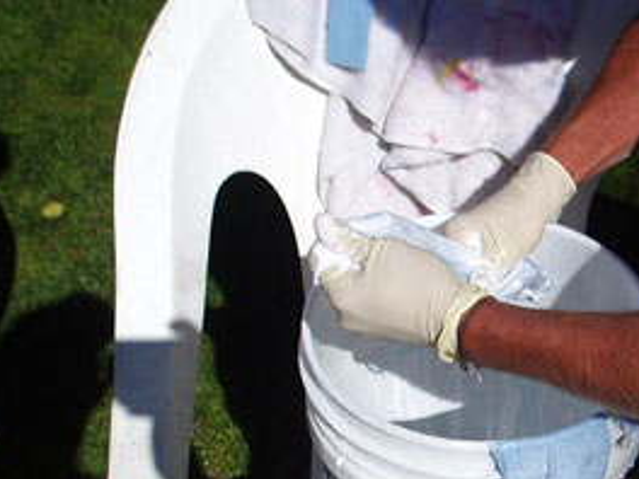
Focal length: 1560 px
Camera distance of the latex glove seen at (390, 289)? The camera is 1229 mm from the latex glove seen at (390, 289).
